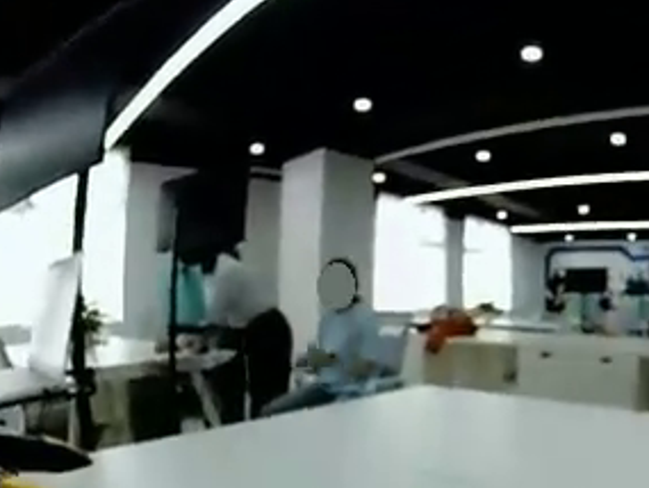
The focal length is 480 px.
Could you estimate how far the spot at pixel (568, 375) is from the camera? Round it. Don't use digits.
Two hundred thirty-seven centimetres.
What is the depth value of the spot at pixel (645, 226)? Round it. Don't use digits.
Four hundred twenty-seven centimetres.
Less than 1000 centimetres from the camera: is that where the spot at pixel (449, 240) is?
Yes.
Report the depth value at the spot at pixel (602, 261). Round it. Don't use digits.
Four hundred sixty-four centimetres.
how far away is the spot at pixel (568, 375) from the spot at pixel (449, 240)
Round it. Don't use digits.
Three hundred four centimetres.
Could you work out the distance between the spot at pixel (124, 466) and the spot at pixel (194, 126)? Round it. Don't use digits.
Three hundred ninety-seven centimetres.
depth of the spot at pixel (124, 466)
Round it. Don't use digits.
Sixty-six centimetres.
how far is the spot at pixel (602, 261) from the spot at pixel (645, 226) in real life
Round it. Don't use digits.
Sixty-four centimetres.
